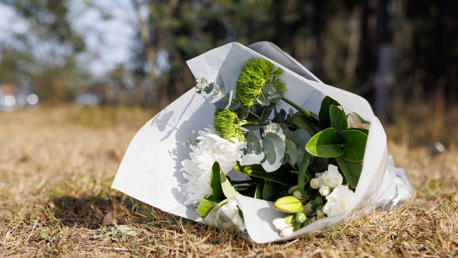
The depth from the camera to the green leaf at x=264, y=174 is 54.7 cm.
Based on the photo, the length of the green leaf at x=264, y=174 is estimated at 8.8 cm.
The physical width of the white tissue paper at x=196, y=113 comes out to 38.2 cm.
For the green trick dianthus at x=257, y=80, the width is 6.6 cm.
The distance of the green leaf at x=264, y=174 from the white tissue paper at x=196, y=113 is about 14.5 cm.
